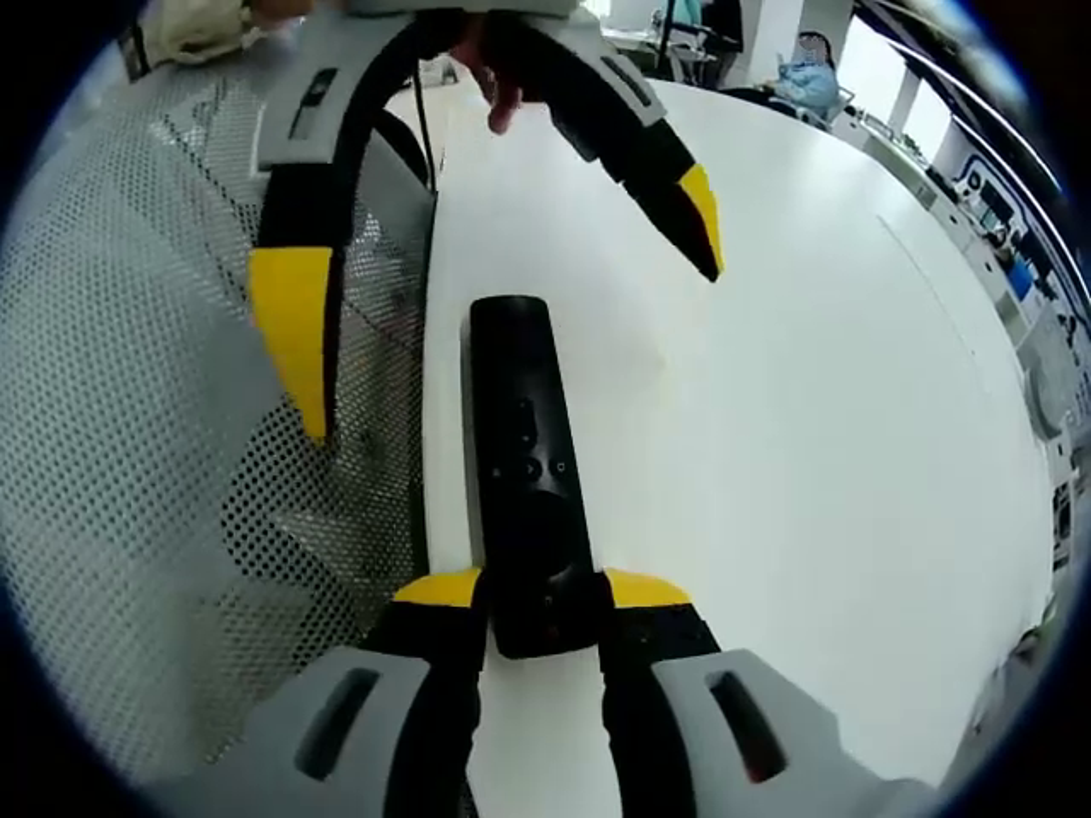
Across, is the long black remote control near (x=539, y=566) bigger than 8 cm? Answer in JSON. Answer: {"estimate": false}
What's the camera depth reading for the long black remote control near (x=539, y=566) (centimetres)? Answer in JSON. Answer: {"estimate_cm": 11.6}
